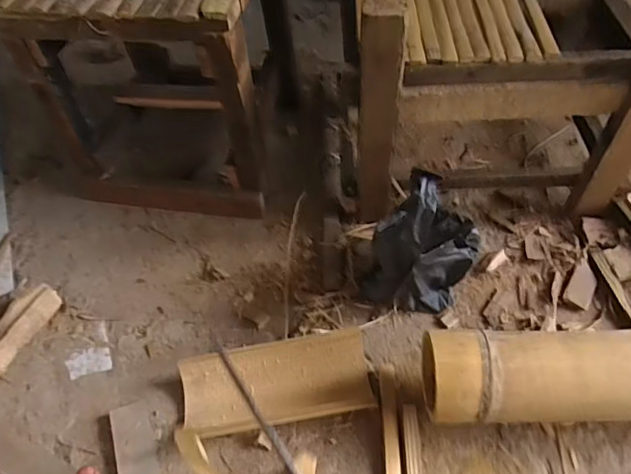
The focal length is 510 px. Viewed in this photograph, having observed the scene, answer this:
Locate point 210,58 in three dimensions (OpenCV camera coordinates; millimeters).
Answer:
(-157, -266, 767)

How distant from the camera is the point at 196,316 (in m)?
0.86

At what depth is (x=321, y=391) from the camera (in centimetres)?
77.8

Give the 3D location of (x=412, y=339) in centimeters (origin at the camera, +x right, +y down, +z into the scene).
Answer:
(15.6, 16.4, 82.5)

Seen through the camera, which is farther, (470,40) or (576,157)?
(576,157)

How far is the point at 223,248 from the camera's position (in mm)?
974

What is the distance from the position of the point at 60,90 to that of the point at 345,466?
0.78 m

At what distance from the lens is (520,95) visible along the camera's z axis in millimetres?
769

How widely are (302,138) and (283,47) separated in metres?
0.21

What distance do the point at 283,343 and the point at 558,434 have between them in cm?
41.5

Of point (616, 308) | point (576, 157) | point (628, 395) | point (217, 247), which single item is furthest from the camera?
point (576, 157)

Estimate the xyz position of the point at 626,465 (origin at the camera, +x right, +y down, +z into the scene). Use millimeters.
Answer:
(430, 316, 708)

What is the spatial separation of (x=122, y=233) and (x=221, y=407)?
43.6 cm

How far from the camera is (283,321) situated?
852 millimetres

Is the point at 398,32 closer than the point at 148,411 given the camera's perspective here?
Yes

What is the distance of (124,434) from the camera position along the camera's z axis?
745 mm

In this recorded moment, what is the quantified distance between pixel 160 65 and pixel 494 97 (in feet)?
2.66

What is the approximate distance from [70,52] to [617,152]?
4.264ft

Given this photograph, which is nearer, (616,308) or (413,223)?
(413,223)

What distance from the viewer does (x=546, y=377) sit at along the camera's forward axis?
0.64 m

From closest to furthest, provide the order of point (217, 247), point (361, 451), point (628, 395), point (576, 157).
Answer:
point (628, 395), point (361, 451), point (217, 247), point (576, 157)

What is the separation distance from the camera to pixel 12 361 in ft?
2.76

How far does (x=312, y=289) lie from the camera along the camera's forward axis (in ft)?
2.93
